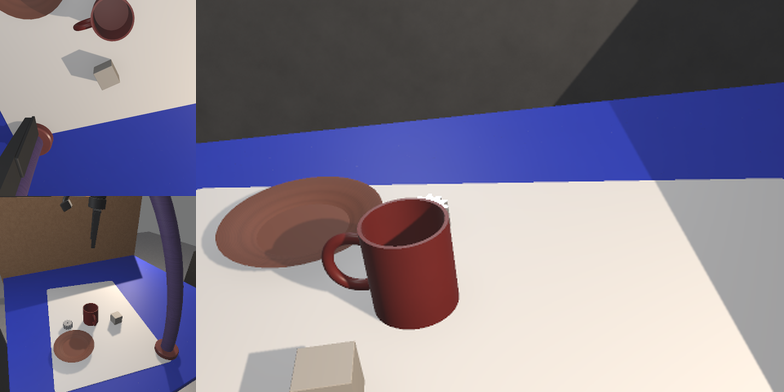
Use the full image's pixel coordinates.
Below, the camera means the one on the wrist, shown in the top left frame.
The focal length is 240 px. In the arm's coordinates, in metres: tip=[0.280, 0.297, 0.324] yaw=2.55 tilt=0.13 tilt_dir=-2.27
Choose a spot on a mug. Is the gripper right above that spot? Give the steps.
Mug: pixel (109, 19)
Where the gripper would land: (109, 17)
Offset right in the picture ≈ -0.001 m
Offset up in the picture ≈ -0.004 m
Picture right, in the arm's axes = (cos(yaw), sin(yaw)) = (cos(2.55), sin(2.55)) = (-0.830, 0.558)
Picture up, in the arm's axes = (-sin(yaw), cos(yaw)) = (-0.558, -0.830)
Move = offset right * picture right + offset up * picture up = -0.001 * (-0.830, 0.558) + (-0.004) * (-0.558, -0.830) = (0.003, 0.003) m
Target = tip + move = (0.280, 0.297) + (0.003, 0.003) = (0.283, 0.300) m
Length of the move = sqrt(0.003^2 + 0.003^2) = 0.004 m
Lined up (within 0.02 m)? 0.004 < 0.02, so yes
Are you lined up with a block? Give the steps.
Block: pixel (106, 75)
Where the gripper would land: (109, 17)
Offset right in the picture ≈ -0.008 m
Offset up in the picture ≈ -0.105 m
Picture right, in the arm's axes = (cos(yaw), sin(yaw)) = (cos(2.55), sin(2.55)) = (-0.830, 0.558)
Picture up, in the arm's axes = (-sin(yaw), cos(yaw)) = (-0.558, -0.830)
Move = offset right * picture right + offset up * picture up = -0.008 * (-0.830, 0.558) + (-0.105) * (-0.558, -0.830) = (0.065, 0.083) m
Target = tip + move = (0.280, 0.297) + (0.065, 0.083) = (0.345, 0.380) m
Length of the move = sqrt(0.065^2 + 0.083^2) = 0.105 m
Lined up (within 0.02 m)? 0.105 >= 0.02, so no
